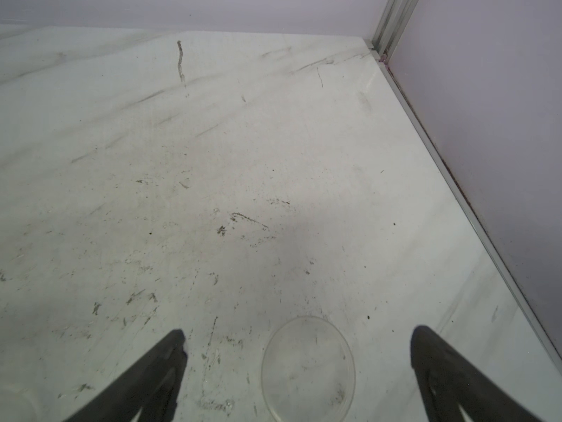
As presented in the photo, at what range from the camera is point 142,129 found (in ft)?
0.798

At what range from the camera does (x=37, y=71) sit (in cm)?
25.6

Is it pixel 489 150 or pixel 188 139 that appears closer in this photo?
pixel 188 139

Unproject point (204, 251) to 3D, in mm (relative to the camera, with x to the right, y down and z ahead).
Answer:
(-62, 31, 201)

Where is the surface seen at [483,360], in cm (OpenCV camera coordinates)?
(17.2, 11.8, 19.1)

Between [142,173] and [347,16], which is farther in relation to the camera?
[347,16]

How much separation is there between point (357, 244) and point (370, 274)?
0.027 meters

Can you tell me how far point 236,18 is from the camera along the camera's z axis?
339 mm

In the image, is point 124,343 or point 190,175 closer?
point 124,343

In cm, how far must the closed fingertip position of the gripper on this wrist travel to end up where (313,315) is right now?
10.0

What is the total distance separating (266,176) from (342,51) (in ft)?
0.828

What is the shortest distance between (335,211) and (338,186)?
0.028 m

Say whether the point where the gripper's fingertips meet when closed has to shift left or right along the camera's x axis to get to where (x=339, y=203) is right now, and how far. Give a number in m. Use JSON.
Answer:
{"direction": "right", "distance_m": 0.053}

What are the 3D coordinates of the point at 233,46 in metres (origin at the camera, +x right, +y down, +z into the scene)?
(-0.063, -0.206, 0.320)

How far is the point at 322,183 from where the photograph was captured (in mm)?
245

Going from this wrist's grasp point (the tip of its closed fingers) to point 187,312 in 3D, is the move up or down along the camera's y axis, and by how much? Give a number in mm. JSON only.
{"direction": "down", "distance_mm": 21}

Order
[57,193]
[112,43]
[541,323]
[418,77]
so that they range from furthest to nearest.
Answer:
[418,77] > [112,43] > [541,323] > [57,193]

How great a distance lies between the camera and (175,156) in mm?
235

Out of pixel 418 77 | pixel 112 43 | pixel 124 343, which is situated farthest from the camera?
pixel 418 77

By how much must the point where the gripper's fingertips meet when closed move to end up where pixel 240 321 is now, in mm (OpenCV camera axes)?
(-37, 28, 86)

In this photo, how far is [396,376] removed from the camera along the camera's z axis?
178 millimetres

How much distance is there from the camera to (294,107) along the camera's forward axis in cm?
28.8

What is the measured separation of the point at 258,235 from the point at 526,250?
0.969 ft

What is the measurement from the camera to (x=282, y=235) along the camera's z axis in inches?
8.49

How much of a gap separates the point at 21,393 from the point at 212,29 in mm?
391

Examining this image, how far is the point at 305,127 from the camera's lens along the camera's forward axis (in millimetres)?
276

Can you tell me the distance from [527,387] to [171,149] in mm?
372
